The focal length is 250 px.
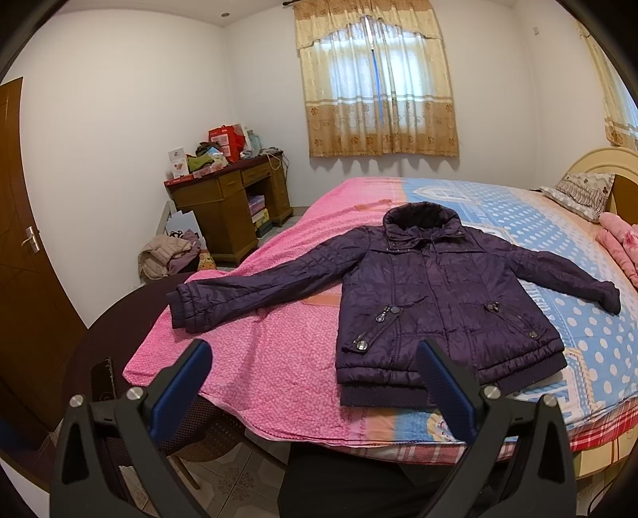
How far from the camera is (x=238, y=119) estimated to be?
2318 millimetres

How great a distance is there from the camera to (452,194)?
3.496ft

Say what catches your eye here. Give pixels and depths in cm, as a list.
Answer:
- dark purple quilted jacket (438, 295): 42.2 cm

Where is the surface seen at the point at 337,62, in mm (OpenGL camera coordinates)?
(252, 1997, -1696)

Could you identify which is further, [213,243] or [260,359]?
[213,243]

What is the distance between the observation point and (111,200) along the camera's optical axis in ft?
4.000

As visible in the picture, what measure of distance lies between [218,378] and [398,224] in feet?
1.997

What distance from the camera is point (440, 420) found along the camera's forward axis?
0.850ft

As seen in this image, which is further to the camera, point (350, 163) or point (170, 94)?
point (350, 163)

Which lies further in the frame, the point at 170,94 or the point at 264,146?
the point at 264,146

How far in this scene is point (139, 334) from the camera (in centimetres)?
45.3

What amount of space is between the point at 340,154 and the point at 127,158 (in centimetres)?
192.0

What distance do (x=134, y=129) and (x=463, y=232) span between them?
2138 mm

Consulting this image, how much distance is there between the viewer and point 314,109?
2.027m

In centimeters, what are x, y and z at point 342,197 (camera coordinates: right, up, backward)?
(14.6, 34.5, -110.8)

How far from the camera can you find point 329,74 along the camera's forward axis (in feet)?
5.865

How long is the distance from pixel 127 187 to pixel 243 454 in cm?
181.4

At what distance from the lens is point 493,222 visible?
72.5 centimetres
